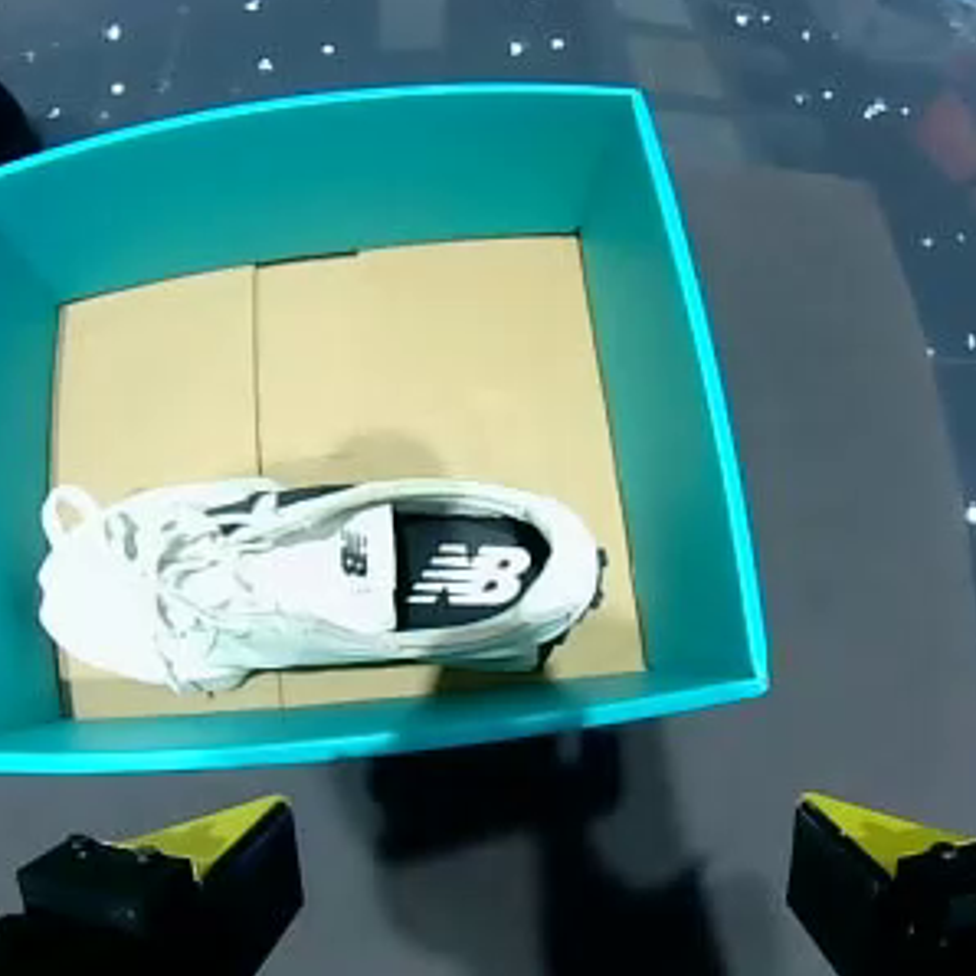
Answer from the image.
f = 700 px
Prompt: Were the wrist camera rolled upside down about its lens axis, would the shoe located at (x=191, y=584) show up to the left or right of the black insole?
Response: Right.

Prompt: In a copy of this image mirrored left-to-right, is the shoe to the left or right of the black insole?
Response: Right.

